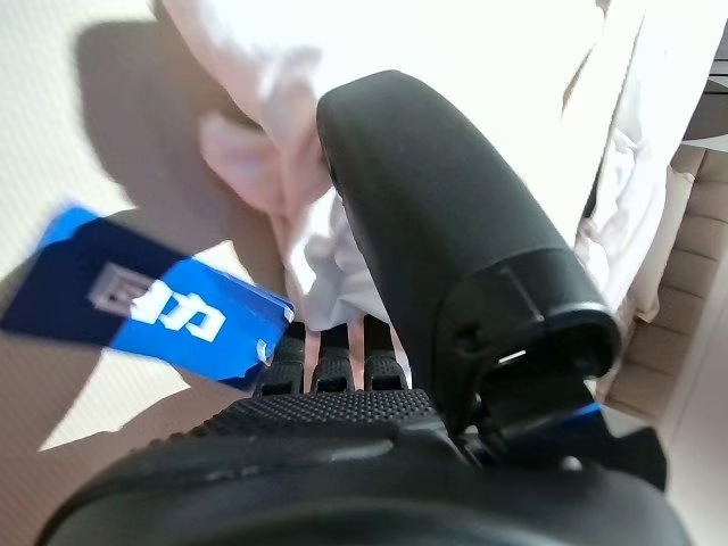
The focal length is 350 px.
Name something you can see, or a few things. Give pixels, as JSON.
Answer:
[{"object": "white cloth", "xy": [324, 256]}, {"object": "blue tag", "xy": [147, 296]}]

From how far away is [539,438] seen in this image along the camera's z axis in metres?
0.051
